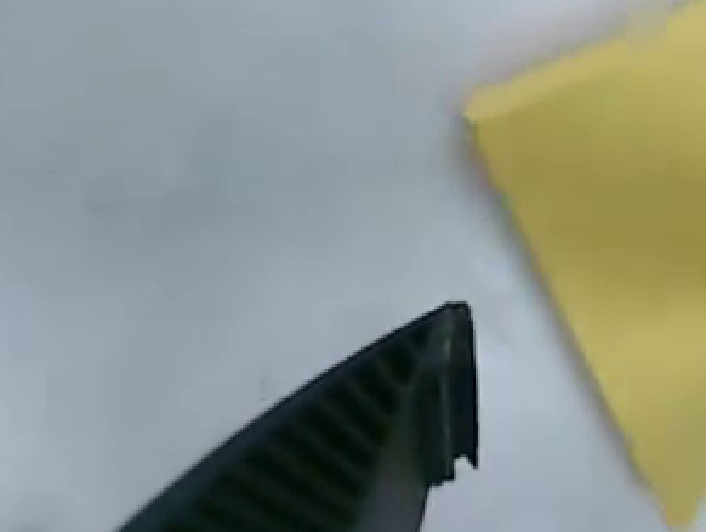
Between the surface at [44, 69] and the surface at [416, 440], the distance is 6.5 centimeters.
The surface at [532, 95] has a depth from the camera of 12.9 centimeters.
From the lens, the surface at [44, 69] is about 13.9 centimeters away.
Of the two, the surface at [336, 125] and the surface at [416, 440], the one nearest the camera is the surface at [416, 440].
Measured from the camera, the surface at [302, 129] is 13.7 centimeters away.
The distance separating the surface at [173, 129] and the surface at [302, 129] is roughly 1.6 centimeters.
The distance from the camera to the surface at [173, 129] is 14.0 centimeters.
